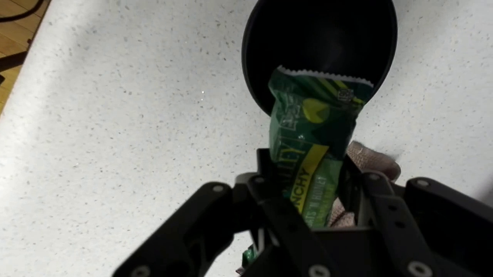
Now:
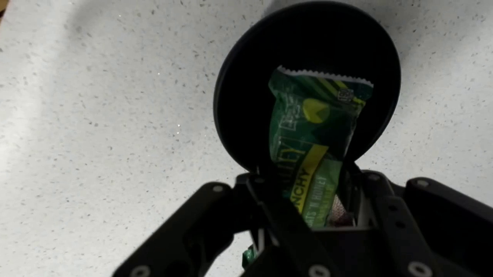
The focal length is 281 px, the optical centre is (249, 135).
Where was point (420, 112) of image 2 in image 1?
[414, 74]
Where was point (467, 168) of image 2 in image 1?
[460, 128]
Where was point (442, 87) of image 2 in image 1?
[431, 49]
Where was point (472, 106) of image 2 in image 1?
[459, 67]
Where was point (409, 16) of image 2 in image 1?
out of view
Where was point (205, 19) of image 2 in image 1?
out of view
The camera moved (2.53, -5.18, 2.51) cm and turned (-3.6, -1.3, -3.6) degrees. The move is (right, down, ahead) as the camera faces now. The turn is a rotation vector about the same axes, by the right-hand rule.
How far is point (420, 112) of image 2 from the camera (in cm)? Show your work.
Same point in image 1: (414, 74)
Lens distortion: small
Corrected for the turn = (414, 74) rotated by (3.6, 1.3, 3.6) degrees = (429, 65)
Shift in y = 65 - 112 = -47 px
Pixels from centre = 65 - 135 = -70 px
Depth = (focal length × move down - pixels from centre × move ahead) / shift = (281 × (-5.18) - (-70) × 2.51) / (-47) = (-1455.58 - (-175.7)) / (-47) = -1279.88 / (-47) = 27.2 cm
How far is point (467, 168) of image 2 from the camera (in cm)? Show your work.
Same point in image 1: (460, 128)
Lens distortion: small
Corrected for the turn = (460, 128) rotated by (3.6, 1.3, 3.6) degrees = (471, 124)
Shift in y = 124 - 168 = -44 px
Pixels from centre = 124 - 135 = -11 px
Depth = (focal length × move down - pixels from centre × move ahead) / shift = (281 × (-5.18) - (-11) × 2.51) / (-44) = (-1455.58 - (-27.61)) / (-44) = -1427.97 / (-44) = 32.5 cm
